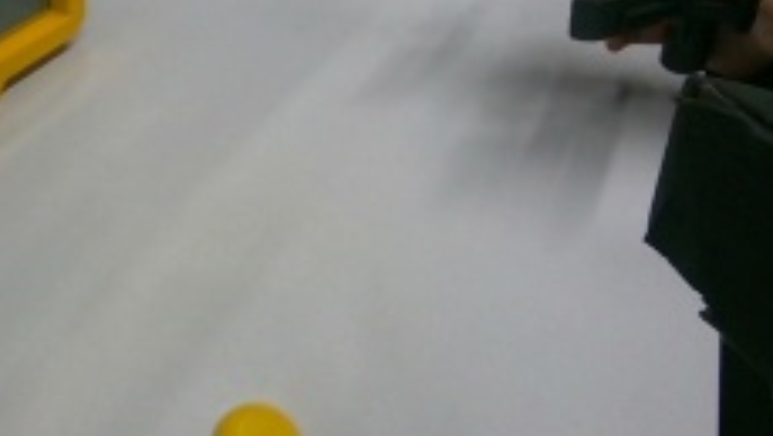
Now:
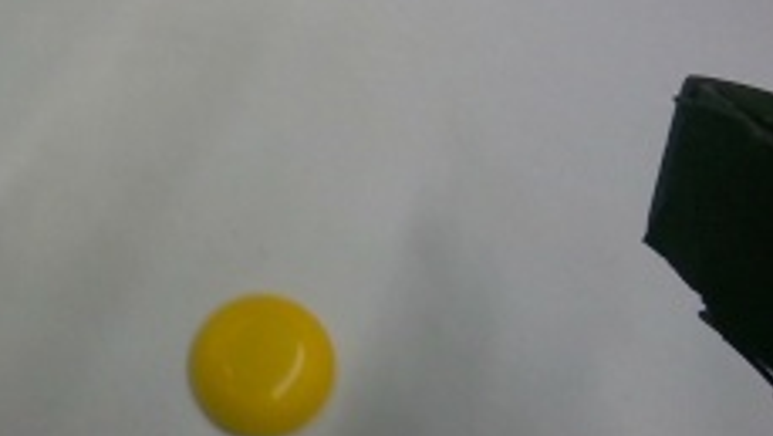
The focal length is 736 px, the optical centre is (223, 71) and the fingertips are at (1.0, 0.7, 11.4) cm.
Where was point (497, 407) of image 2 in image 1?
out of view
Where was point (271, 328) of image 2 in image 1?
[266, 423]
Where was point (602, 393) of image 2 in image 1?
out of view
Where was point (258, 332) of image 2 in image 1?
[257, 425]
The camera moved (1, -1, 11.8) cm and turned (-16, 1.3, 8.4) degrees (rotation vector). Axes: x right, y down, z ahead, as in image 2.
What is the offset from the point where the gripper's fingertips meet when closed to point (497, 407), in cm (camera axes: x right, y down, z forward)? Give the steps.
Match in image 1: out of view, so can't triangulate
Depth by eye: about 14.5 cm
Right of the camera = (x - centre x) * depth / focal length = (497 - 223) * 14.5 / 736 = 5.4 cm
Down from the camera = (y - centre y) * depth / focal length = (407 - 71) * 14.5 / 736 = 6.6 cm
From the fingertips = (right, down, depth) - fingertips = (5.4, 6.6, 14.5) - (1.0, 0.7, 11.4) = (4.4, 5.9, 3.1) cm
Between the fingers? no
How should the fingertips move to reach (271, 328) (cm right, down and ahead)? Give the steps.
Match in image 1: (266, 423)
Lens distortion: small
Corrected for the turn = (266, 423) rotated by (16, -1.3, -8.4) degrees = (279, 188)
Shift in y = 188 - 328 = -140 px
Pixels from centre = 188 - 71 = 117 px
Depth = (focal length * move down - pixels from centre * move ahead) / shift = (736 * (-1) - 117 * 11.8) / (-140) = (-736 - 1380.6) / (-140) = -2116.6 / (-140) = 15.1 cm
Right of the camera = (x - centre x) * depth / focal length = (271 - 223) * 15.1 / 736 = 1.0 cm
Down from the camera = (y - centre y) * depth / focal length = (328 - 71) * 15.1 / 736 = 5.3 cm
From the fingertips = (right, down, depth) - fingertips = (1.0, 5.3, 15.1) - (1.0, 0.7, 11.4) = (0.0, 4.6, 3.7) cm
Between the fingers? no
